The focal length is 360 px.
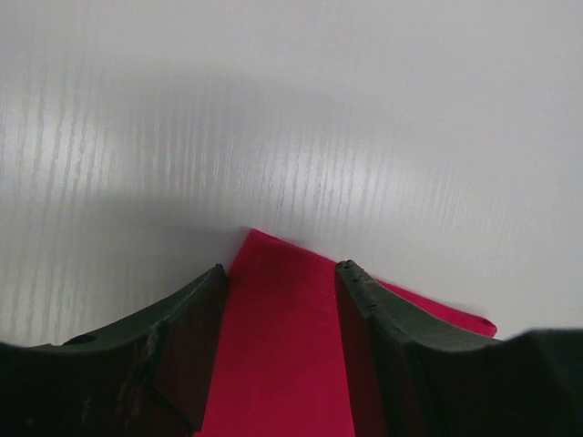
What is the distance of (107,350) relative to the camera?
0.061 m

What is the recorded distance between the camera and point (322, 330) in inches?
6.76

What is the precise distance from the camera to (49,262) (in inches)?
5.03

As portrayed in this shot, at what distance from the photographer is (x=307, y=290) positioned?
16.3cm

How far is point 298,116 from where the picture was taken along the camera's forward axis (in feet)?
0.493

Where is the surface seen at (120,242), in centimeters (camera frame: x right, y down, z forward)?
(-6.6, 0.8, 13.5)

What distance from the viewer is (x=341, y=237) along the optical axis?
169mm

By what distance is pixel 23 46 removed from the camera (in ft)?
0.372

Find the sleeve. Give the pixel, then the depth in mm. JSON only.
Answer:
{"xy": [282, 337], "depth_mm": 165}

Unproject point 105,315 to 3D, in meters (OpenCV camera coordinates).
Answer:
(-0.073, 0.036, 0.137)

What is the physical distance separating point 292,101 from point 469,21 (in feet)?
0.330

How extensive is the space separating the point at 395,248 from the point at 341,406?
3.46 inches

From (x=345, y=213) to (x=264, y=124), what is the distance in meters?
0.055

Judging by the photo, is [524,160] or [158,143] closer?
[158,143]

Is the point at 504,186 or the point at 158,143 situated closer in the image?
the point at 158,143

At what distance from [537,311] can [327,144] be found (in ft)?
0.628

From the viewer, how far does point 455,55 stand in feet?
0.566

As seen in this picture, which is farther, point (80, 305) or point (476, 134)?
point (476, 134)
